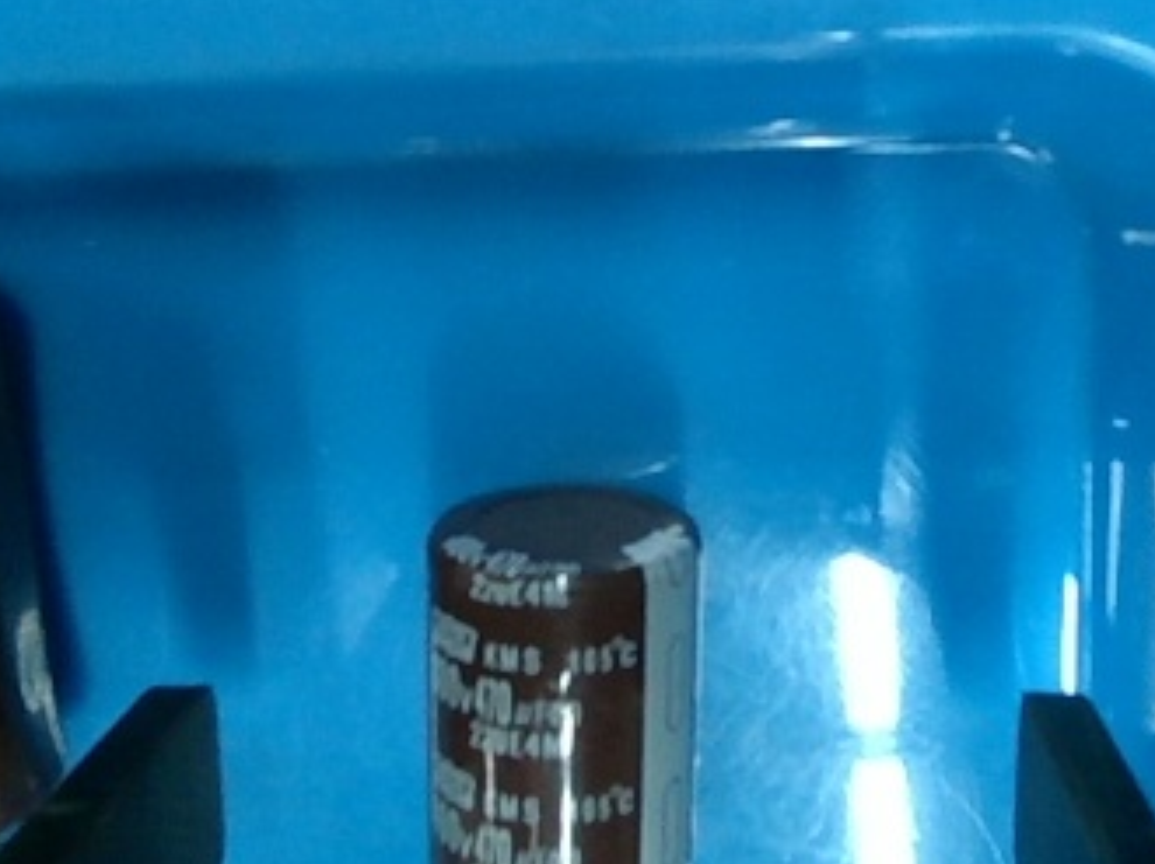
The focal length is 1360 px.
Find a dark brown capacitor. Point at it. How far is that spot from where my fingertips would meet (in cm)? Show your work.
Where the fingertips would meet: pixel (619, 765), depth ≈ 16.4 cm
Dark brown capacitor: pixel (565, 589), depth ≈ 13.7 cm
Forward = object depth − fingertip depth = 13.7 − 16.4 = -2.7 cm
Right of the fingertips ≈ -0.4 cm
Down from the fingertips ≈ -2.8 cm
Distance = √(forward² + right² + down²) = √((-2.7)² + (-0.4)² + (-2.8)²) = 3.9 cm
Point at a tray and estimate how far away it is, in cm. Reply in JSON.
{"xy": [953, 246], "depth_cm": 16.0}
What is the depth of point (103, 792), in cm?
12.6
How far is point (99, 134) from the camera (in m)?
0.14
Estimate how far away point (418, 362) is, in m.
0.16
